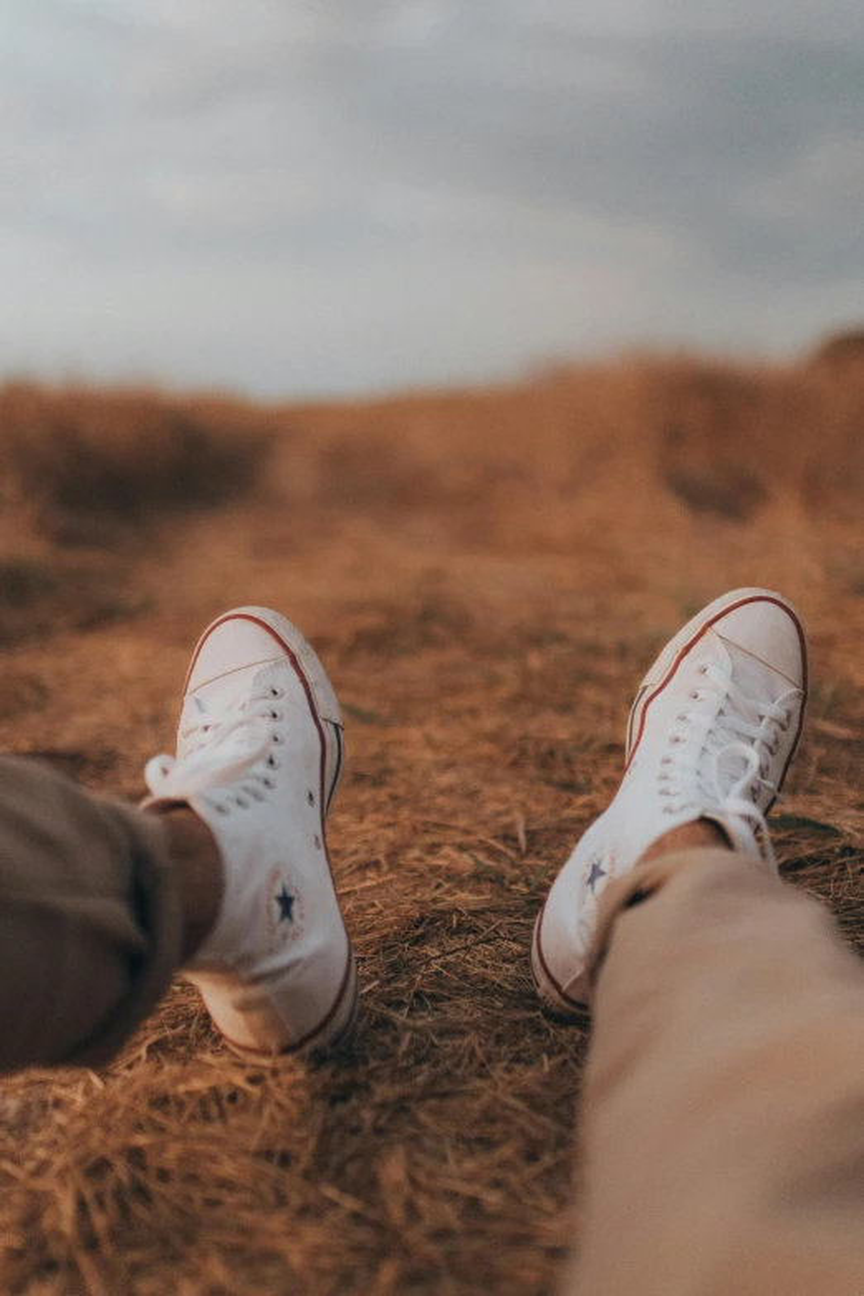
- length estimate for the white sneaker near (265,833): 24 centimeters
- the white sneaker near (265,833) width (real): 9 centimeters
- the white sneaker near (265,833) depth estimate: 74 centimeters
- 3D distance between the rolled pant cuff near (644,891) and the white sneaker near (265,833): 20 centimeters
